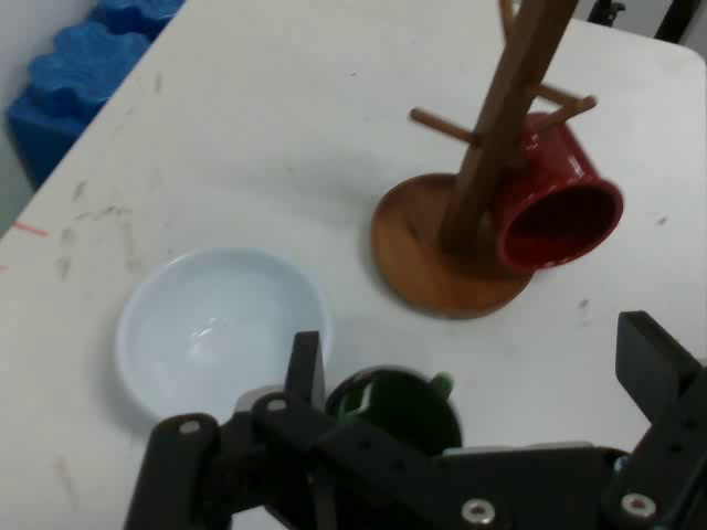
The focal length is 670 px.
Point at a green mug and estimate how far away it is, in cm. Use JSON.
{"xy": [392, 402], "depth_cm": 42.9}
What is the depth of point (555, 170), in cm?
47.9
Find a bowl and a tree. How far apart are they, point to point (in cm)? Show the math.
Bowl: pixel (220, 329), depth ≈ 52.1 cm
Tree: pixel (487, 166), depth ≈ 47.9 cm
Difference across the image ≈ 23.4 cm
Depth difference = 52.1 - 47.9 = 4.2 cm
Distance = √(difference across the image² + depth difference²) = √(23.4² + 4.2²) = 23.8 cm
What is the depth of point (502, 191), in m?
0.500
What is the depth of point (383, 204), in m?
0.588
